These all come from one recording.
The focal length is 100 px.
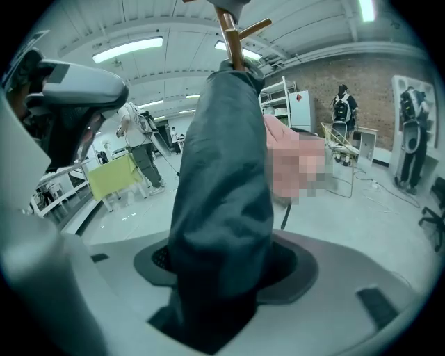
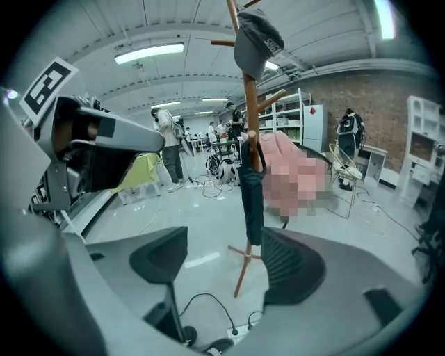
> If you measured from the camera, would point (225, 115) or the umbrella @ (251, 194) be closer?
umbrella @ (251, 194)
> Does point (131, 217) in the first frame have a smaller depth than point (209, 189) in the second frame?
Yep.
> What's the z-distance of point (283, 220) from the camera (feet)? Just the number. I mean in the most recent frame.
3.1
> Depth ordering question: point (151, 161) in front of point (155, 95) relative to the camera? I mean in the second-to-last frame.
Yep.
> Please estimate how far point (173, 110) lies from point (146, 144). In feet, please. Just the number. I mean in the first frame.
15.7
